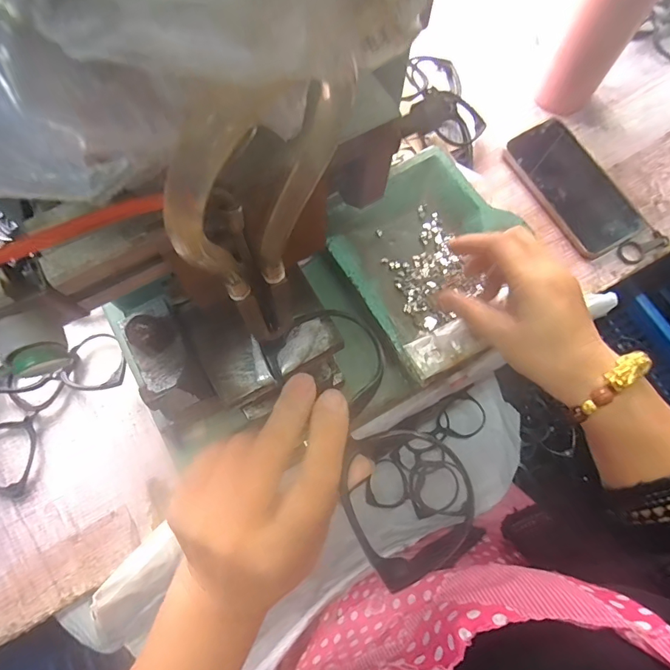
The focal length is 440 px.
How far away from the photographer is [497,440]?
23.70 inches

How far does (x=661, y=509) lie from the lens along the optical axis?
30.0 cm

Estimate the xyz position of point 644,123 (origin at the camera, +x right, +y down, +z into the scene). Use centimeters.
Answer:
(34.8, -23.8, 52.8)

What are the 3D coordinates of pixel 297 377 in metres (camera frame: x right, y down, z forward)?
(-0.021, 0.024, 0.230)

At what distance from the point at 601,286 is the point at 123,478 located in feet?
1.686

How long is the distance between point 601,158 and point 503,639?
496 mm

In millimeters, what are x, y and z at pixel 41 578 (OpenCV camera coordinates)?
(-267, 221, 369)

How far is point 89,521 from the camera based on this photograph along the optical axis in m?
0.383

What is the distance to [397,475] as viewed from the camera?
0.542 metres

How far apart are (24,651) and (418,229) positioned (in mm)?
933

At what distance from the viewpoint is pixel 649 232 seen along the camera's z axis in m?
0.482

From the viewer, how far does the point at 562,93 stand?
51.1 centimetres

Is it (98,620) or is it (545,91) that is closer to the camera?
(98,620)

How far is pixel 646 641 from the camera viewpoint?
212mm

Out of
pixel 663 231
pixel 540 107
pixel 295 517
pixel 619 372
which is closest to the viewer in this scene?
pixel 295 517

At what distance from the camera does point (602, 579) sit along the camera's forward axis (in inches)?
11.93

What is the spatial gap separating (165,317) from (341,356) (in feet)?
0.611

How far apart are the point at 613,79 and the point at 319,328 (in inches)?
21.03

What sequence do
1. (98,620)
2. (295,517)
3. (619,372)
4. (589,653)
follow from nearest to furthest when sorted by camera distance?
(295,517), (589,653), (619,372), (98,620)

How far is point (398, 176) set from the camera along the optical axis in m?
0.422

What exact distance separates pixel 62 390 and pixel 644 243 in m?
0.614

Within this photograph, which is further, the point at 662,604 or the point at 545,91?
the point at 545,91

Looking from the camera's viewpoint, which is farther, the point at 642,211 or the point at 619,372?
the point at 642,211
